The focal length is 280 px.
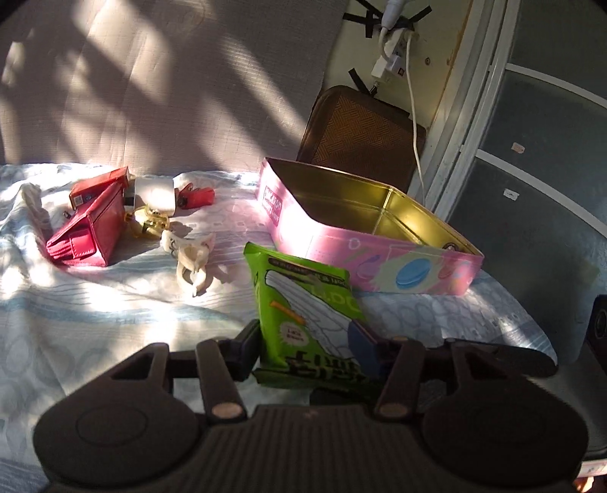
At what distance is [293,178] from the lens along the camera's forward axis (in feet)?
1.693

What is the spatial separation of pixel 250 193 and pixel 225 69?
23.2cm

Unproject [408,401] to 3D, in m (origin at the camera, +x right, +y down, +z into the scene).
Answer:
(0.025, 0.036, 0.063)

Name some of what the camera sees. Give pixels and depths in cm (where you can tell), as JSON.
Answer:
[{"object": "red wallet", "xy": [90, 231], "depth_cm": 18.8}, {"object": "open pink tin", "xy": [372, 258], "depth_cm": 28.5}, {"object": "white clip", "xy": [191, 261], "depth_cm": 22.0}, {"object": "green snack packet", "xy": [303, 303]}, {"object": "red carton", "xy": [99, 186], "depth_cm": 26.8}, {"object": "brown case", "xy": [360, 132], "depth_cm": 56.0}]

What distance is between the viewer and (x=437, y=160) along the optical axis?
0.695m

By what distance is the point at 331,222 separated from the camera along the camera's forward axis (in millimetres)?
473

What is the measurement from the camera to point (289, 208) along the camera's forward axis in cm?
30.2

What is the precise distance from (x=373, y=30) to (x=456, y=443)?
26.30 inches

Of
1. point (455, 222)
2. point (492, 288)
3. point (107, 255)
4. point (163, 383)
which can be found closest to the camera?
point (163, 383)

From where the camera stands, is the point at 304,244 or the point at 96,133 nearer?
the point at 304,244

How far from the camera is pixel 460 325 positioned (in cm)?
30.7

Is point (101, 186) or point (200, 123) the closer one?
point (101, 186)

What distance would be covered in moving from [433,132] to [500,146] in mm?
201

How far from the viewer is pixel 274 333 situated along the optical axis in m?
0.127

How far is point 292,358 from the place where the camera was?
12.0 centimetres

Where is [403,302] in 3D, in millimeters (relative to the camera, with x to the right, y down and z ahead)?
(106, 48, 312)

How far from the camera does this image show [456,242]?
42.7 centimetres

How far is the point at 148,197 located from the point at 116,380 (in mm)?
281
